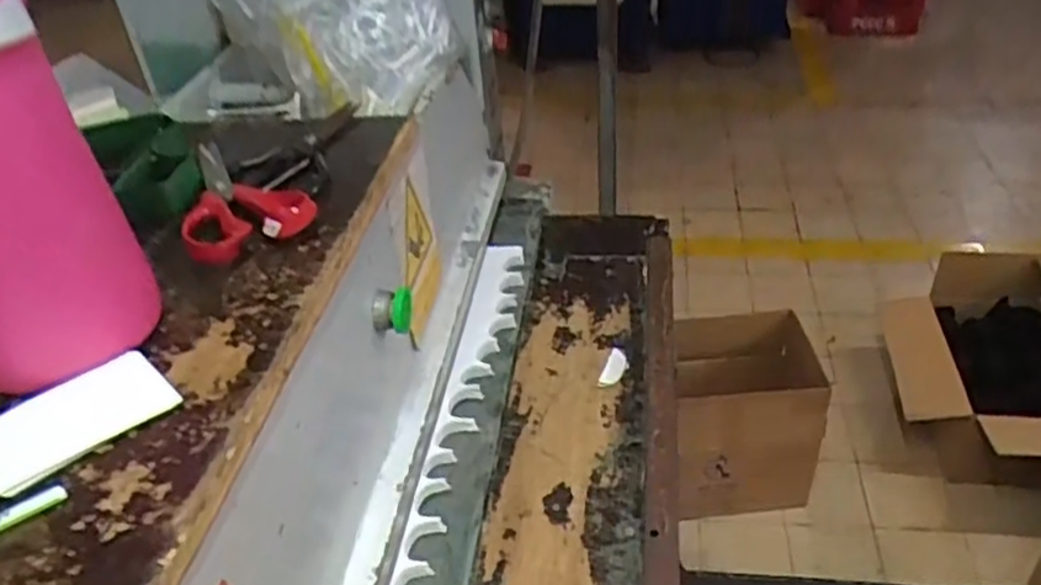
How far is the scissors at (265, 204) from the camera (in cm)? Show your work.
Edges: (185, 216), (316, 216)
Real size across the view ≈ 10.1 cm
Size in the image = 316 − 185 = 131 px
Focal length ≈ 820 px
Depth = focal length × real size ÷ size in the image = 820 × 10.1 ÷ 131 = 63.2 cm
